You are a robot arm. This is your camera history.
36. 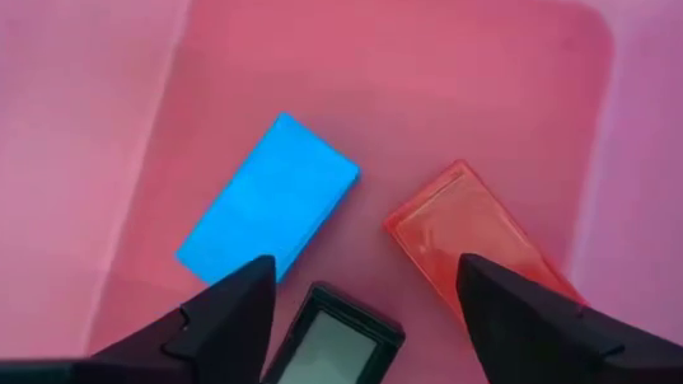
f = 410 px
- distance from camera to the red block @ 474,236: 13.5 centimetres.
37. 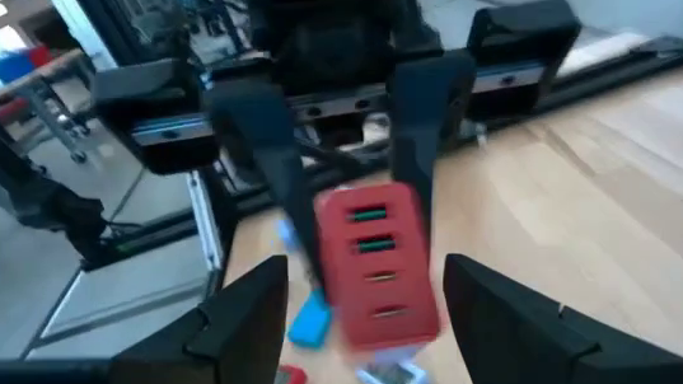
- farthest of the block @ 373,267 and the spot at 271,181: The spot at 271,181.
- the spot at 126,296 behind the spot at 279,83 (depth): 196.6 centimetres.
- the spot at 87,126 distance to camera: 499.8 centimetres.
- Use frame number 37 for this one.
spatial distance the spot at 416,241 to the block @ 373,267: 1.4 centimetres.
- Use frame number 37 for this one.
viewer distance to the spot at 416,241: 11.5 centimetres.
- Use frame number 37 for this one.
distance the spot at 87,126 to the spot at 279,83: 578.8 centimetres.
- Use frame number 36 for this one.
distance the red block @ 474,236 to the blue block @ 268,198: 6.9 centimetres.
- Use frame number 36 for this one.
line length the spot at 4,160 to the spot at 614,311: 24.6 centimetres.
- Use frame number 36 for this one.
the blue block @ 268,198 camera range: 13.8 centimetres.
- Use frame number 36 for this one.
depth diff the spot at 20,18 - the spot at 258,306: 8.9 centimetres.
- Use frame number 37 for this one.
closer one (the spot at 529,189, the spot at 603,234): The spot at 603,234.
